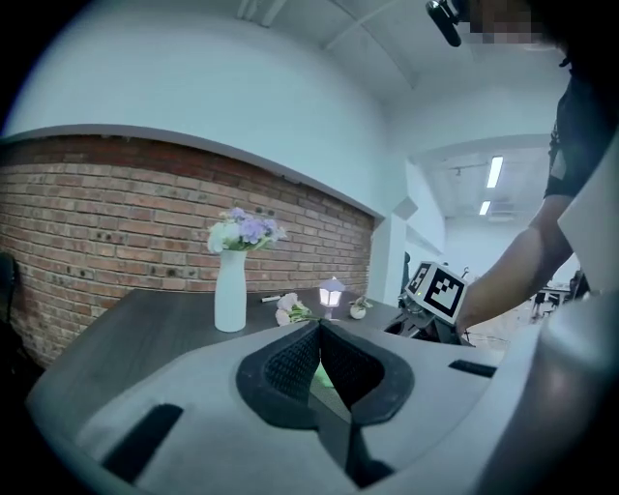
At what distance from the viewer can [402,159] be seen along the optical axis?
1172mm

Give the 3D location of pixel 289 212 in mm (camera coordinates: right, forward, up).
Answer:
(-139, 848, 215)

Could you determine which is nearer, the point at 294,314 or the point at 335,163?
the point at 294,314

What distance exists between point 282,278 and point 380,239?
1.001 meters

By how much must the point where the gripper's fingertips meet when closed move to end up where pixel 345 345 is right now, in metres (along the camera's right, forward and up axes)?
(0.010, -0.038, -0.001)

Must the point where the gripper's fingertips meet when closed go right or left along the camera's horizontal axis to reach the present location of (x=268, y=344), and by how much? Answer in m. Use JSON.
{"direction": "left", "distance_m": 0.032}

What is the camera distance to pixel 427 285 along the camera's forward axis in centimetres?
16.2

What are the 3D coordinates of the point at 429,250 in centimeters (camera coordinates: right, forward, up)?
(294.4, 312.1, -6.6)

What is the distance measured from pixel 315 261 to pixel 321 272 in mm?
94

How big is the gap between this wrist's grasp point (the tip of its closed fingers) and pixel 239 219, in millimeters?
380

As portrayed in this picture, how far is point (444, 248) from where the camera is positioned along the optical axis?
12.467 feet

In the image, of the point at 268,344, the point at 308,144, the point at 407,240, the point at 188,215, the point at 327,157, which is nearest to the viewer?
the point at 268,344

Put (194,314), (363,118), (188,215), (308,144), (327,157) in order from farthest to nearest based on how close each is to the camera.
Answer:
(363,118), (327,157), (308,144), (188,215), (194,314)

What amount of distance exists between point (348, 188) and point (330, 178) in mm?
177

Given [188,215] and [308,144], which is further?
[308,144]

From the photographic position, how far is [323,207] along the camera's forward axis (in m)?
1.004

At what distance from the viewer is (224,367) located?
46 millimetres

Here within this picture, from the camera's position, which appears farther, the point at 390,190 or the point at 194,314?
the point at 390,190

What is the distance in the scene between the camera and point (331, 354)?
8.4 cm

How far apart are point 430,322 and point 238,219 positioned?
1.553 ft

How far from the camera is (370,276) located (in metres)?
1.377

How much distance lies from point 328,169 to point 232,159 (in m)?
0.549

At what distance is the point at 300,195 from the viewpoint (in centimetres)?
88.4

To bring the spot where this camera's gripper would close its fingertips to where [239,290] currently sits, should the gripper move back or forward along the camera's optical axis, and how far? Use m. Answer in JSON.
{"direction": "forward", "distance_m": 0.271}

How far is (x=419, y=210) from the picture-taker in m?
1.954

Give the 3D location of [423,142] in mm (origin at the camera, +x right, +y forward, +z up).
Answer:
(1115, 1079, 1074)

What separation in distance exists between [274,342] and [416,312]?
210 mm
